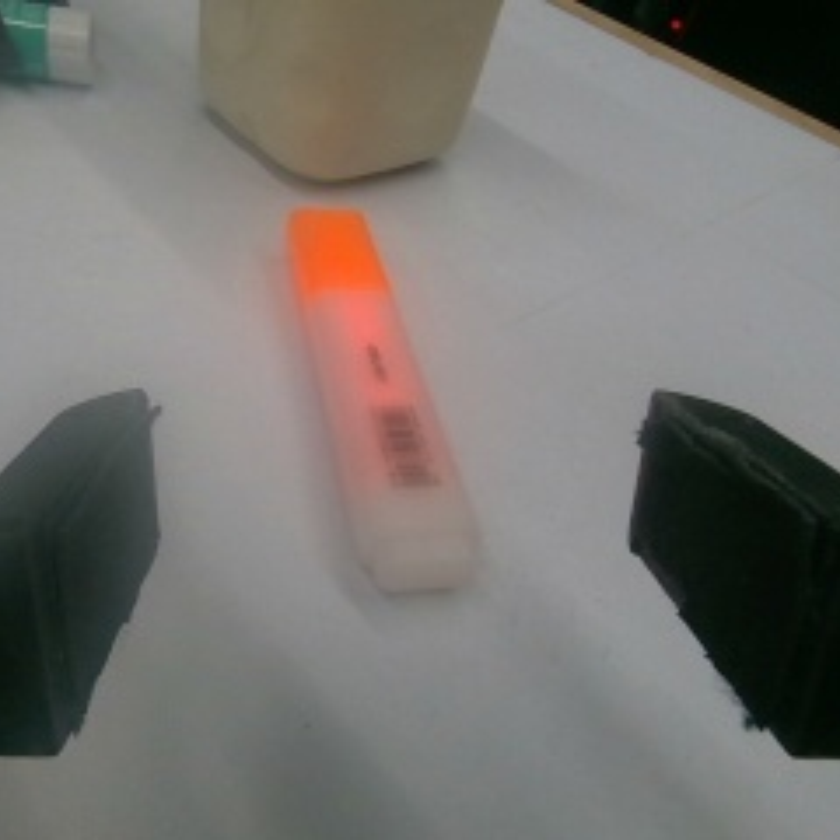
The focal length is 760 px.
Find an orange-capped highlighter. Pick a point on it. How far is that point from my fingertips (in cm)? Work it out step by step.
Where the fingertips would meet: pixel (394, 463), depth: about 11.2 cm
Orange-capped highlighter: pixel (411, 516), depth: about 15.0 cm
Ahead = object depth - fingertip depth = 15.0 - 11.2 = 3.8 cm
Right of the fingertips: about 0.6 cm
Down from the fingertips: about 1.3 cm
Straight-line distance = sqrt(ahead^2 + right^2 + down^2) = sqrt(3.8^2 + 0.6^2 + 1.3^2) = 4.1 cm
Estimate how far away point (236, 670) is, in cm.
13.7
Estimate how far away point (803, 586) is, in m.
0.071
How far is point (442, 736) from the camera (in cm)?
13.6
